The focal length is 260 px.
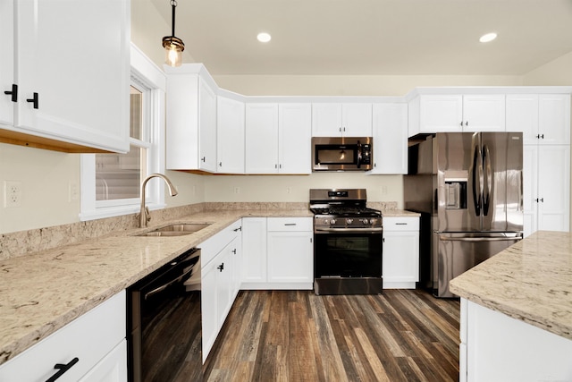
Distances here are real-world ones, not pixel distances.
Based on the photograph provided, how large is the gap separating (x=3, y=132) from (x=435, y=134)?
128 inches

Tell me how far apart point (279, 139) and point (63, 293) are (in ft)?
9.11

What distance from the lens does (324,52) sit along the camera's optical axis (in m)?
3.01

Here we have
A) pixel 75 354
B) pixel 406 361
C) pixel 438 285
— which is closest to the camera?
pixel 75 354

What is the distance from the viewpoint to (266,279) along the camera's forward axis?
9.77 feet

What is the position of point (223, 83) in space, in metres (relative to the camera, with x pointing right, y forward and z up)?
(-0.86, 3.62, 1.49)

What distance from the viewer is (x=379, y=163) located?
3305 mm

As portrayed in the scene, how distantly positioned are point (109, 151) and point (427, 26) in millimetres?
2950

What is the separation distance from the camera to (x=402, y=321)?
2.32m

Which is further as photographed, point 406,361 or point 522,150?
point 522,150

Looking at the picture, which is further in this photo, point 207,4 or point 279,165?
point 279,165

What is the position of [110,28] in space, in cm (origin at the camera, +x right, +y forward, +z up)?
(-78, 116, 72)

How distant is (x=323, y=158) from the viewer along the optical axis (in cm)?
325

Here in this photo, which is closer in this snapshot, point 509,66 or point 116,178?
point 116,178

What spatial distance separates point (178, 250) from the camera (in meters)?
1.24

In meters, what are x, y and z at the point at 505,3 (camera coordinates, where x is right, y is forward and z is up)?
(1.89, 2.24, 1.62)

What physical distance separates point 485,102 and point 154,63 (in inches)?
140

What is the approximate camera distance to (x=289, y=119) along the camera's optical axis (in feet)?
10.8

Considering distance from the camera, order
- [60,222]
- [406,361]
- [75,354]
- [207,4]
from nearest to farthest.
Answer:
[75,354] < [60,222] < [406,361] < [207,4]

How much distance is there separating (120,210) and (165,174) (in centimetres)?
74

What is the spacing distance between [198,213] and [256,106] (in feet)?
4.95

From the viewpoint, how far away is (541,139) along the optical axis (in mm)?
3041

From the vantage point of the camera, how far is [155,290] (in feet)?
3.32
